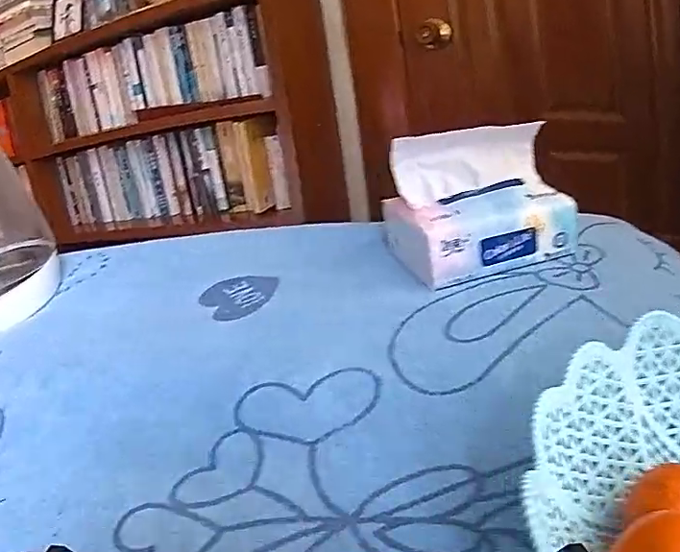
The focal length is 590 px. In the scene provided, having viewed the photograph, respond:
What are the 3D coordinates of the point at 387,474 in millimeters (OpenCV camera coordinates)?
(22, 87, 249)

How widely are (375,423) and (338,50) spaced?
121.1 cm

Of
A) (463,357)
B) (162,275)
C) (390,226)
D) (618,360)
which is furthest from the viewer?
(162,275)

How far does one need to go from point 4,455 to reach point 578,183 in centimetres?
122.5

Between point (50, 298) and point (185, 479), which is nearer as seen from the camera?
point (185, 479)

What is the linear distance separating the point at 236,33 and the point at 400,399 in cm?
113.0

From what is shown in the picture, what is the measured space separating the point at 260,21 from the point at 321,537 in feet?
3.727

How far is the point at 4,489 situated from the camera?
26.8 cm

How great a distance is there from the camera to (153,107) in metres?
1.364

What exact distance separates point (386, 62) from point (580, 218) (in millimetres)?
921

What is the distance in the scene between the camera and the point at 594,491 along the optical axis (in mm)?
196

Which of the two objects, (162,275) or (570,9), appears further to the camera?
(570,9)

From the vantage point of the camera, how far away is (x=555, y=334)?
13.23 inches

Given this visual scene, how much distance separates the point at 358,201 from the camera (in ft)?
4.782

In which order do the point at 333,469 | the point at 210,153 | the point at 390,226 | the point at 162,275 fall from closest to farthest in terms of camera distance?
the point at 333,469 → the point at 390,226 → the point at 162,275 → the point at 210,153

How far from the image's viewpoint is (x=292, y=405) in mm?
306

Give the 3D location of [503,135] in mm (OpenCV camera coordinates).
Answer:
(125, -111, 437)

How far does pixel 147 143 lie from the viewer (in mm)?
1408

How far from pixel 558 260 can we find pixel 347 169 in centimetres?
103.8

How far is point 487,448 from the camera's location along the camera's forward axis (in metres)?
0.256

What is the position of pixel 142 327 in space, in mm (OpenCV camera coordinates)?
(-147, 36, 425)

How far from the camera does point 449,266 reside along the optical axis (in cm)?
41.4

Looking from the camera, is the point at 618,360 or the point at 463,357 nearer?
the point at 618,360
